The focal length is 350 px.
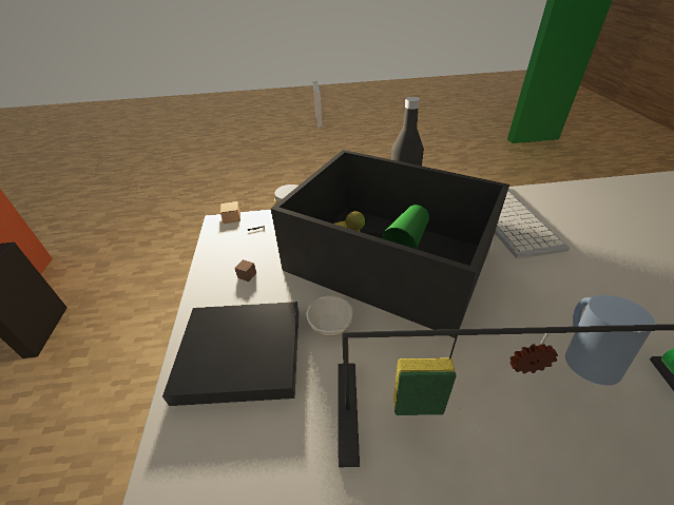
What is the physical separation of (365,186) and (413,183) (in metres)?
0.133

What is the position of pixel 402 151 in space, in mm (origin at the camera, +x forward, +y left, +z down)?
(829, -153, -237)

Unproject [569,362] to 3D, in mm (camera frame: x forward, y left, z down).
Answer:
(513, -335, 159)

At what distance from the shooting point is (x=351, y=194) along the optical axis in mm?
958

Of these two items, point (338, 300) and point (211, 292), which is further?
point (211, 292)

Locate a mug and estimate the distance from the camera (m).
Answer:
(607, 348), 0.456 m

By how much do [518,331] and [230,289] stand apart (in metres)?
0.572

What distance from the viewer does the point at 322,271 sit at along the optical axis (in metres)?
0.743

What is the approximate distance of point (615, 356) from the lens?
17.97 inches

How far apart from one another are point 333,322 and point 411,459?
27.0 centimetres

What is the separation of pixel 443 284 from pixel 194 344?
0.448m

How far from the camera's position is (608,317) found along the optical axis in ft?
1.483

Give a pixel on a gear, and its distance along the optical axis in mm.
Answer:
[533, 358], 452 mm

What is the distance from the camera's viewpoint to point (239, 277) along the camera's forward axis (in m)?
0.797

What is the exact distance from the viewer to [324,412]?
563mm

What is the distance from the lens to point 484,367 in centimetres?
61.3

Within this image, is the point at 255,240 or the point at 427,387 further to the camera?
the point at 255,240

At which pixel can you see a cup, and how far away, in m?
(410, 225), 0.702 m

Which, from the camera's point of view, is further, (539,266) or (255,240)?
(255,240)

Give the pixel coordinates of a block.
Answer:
(230,212)

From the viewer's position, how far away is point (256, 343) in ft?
2.062
